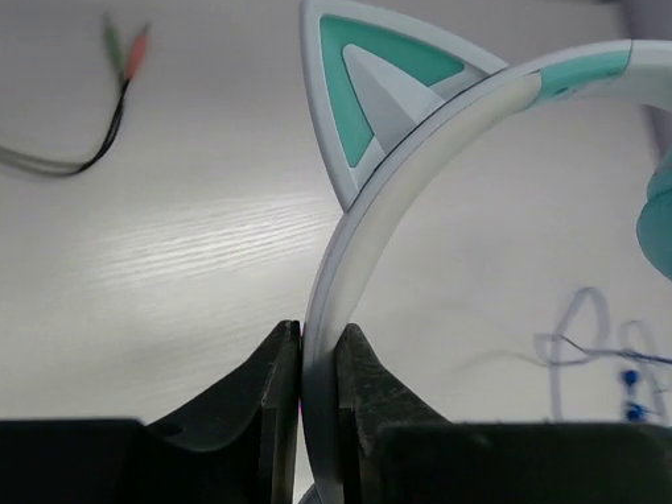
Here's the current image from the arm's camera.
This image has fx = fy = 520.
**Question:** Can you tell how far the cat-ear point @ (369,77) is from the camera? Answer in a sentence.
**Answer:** The estimated depth of the cat-ear point @ (369,77) from the camera is 13 cm.

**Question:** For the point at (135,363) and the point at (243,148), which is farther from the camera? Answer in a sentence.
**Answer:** Between the point at (135,363) and the point at (243,148), the object deeper in the scene is the point at (243,148).

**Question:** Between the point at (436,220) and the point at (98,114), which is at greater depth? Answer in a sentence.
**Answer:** For the point at (436,220) versus the point at (98,114), the deeper object is the point at (436,220).

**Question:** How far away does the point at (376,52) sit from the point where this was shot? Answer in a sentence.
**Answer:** Looking through the camera, the point at (376,52) is about 13 cm away.

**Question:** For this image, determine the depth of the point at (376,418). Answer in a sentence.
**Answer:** The depth of the point at (376,418) is 8 cm.

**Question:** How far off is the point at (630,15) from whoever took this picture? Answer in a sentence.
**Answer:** In this image, the depth of the point at (630,15) is roughly 69 cm.

